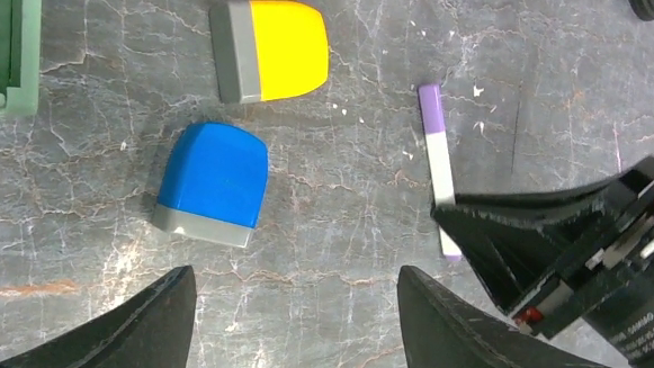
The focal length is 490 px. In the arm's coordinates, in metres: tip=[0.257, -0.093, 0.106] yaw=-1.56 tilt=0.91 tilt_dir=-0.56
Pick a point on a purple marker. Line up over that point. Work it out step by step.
Purple marker: pixel (429, 91)
Spot straight below the gripper: (198, 238)
Error right in the picture ≈ 0.163 m
Error up in the picture ≈ 0.071 m
Picture right, in the arm's axes = (cos(yaw), sin(yaw)) = (cos(-1.56), sin(-1.56)) = (0.011, -1.000)
Picture up, in the arm's axes = (-sin(yaw), cos(yaw)) = (1.000, 0.011)
Move = error right · picture right + error up · picture up = 0.163 · (0.011, -1.000) + 0.071 · (1.000, 0.011) = (0.073, -0.162) m
New position = tip + move = (0.257, -0.093) + (0.073, -0.162) = (0.330, -0.255) m
Length of the move = √(0.073² + (-0.162)²) = 0.178 m
Lined up already (within 0.02 m)? 0.178 ≥ 0.02, so no
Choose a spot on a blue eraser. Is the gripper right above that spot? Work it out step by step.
Blue eraser: pixel (216, 168)
Spot straight below the gripper: (198, 238)
Error right in the picture ≈ 0.009 m
Error up in the picture ≈ 0.031 m
Picture right, in the arm's axes = (cos(yaw), sin(yaw)) = (cos(-1.56), sin(-1.56)) = (0.011, -1.000)
Picture up, in the arm's axes = (-sin(yaw), cos(yaw)) = (1.000, 0.011)
Move = error right · picture right + error up · picture up = 0.009 · (0.011, -1.000) + 0.031 · (1.000, 0.011) = (0.031, -0.009) m
New position = tip + move = (0.257, -0.093) + (0.031, -0.009) = (0.288, -0.102) m
Length of the move = √(0.031² + (-0.009)²) = 0.032 m
Lined up (within 0.02 m)? 0.032 ≥ 0.02, so no
